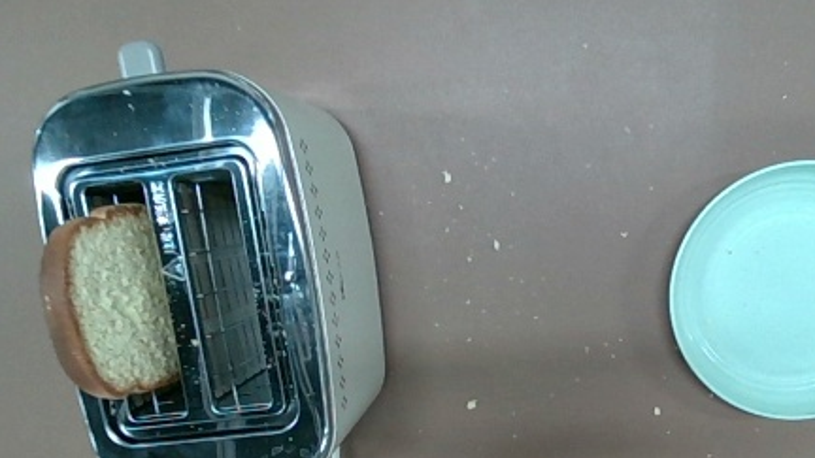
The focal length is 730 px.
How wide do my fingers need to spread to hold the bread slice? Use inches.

Approximately 2.7 inches

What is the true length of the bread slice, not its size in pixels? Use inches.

Approximately 3.9 inches

